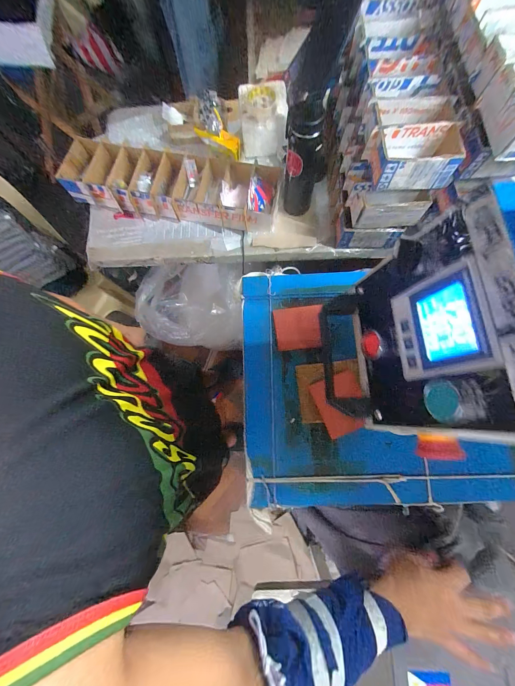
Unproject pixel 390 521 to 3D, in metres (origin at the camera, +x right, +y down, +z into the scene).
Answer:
(0.245, 0.329, 0.474)

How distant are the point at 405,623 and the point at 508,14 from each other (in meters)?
1.024

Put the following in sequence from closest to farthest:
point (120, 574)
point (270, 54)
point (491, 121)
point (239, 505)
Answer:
point (120, 574), point (491, 121), point (270, 54), point (239, 505)

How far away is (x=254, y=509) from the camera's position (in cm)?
39.9

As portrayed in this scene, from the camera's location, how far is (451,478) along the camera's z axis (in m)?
0.397

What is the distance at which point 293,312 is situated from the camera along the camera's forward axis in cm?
47.8

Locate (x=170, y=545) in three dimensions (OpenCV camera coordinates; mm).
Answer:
(-402, 945, 1200)

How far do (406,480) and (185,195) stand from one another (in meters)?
0.888

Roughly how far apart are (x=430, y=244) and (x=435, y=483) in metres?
0.386

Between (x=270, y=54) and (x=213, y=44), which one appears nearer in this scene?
(x=270, y=54)

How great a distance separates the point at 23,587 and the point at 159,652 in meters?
0.128

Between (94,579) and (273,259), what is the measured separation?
2.422ft

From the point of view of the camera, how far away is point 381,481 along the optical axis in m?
0.397

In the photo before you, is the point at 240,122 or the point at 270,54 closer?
the point at 240,122

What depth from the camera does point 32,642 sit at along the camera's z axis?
12.7 cm

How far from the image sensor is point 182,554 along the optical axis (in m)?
1.195

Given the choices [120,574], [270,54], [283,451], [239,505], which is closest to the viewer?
[120,574]

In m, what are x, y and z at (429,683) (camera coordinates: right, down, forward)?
(0.256, 0.505, 0.379)

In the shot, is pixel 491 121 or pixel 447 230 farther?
pixel 491 121

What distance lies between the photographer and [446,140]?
0.553 meters

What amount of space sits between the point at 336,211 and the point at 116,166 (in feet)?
2.204

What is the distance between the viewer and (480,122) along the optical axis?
1.700ft

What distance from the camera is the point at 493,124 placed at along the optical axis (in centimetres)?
49.6
